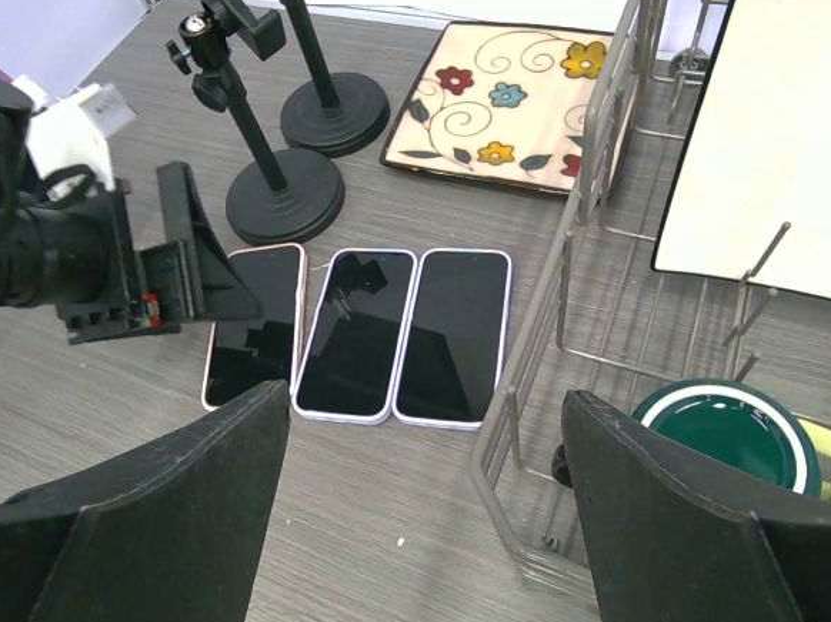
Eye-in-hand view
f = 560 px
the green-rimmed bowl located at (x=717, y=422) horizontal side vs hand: right
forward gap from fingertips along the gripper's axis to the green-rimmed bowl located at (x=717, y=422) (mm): 49
